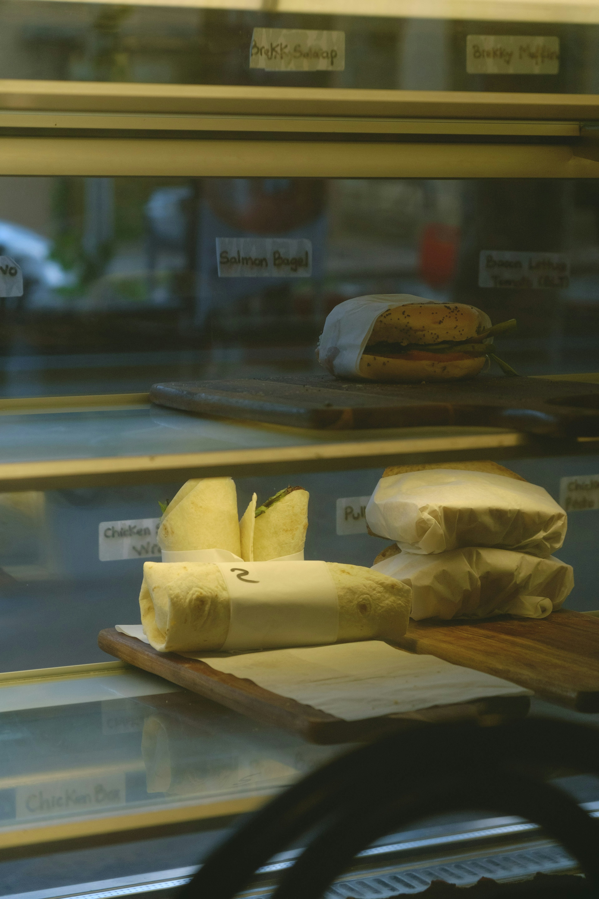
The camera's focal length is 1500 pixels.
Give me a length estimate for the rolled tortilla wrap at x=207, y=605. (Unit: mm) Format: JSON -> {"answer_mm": 185}
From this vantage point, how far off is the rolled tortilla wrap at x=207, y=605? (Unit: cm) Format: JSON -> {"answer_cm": 100.7}
